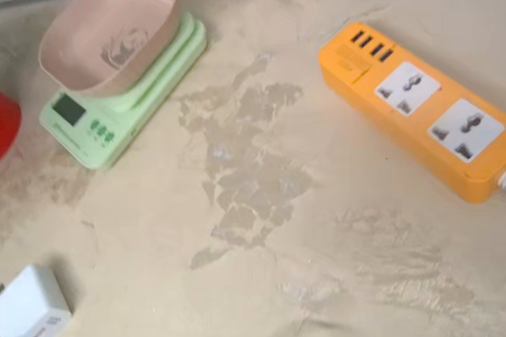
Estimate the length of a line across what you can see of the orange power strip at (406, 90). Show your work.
Real size ~ 16.2 cm
Opposite edges: (338, 34), (504, 171)
Size in pixels = sqrt((504 - 338)**2 + (171 - 34)**2) = 215 px
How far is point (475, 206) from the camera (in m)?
0.28
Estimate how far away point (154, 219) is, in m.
0.37
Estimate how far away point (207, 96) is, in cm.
42.0
